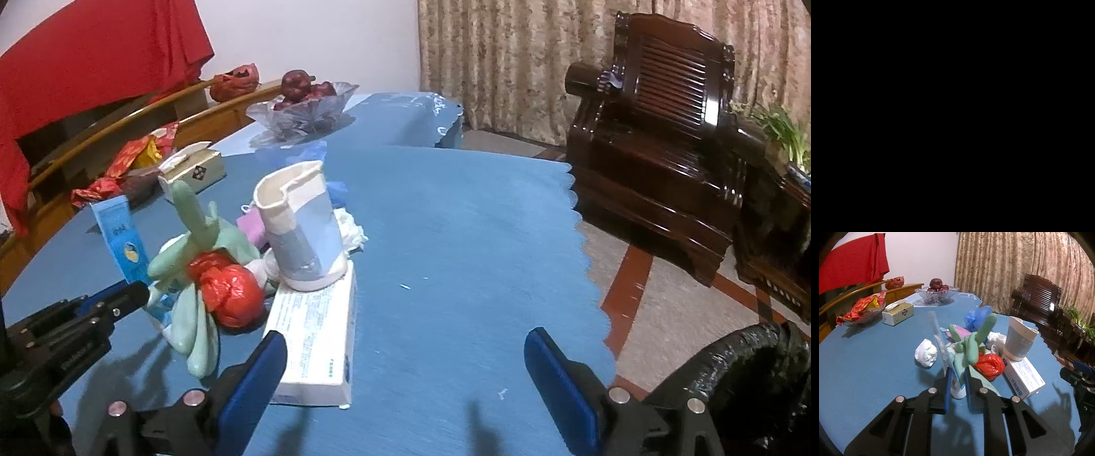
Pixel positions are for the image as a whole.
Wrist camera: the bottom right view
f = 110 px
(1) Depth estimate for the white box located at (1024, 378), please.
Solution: 154 mm
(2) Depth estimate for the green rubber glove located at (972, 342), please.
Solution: 162 mm
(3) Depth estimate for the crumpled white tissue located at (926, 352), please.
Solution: 189 mm
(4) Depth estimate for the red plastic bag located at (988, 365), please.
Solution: 168 mm
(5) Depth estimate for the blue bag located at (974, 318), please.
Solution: 285 mm
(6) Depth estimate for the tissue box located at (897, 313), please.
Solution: 337 mm
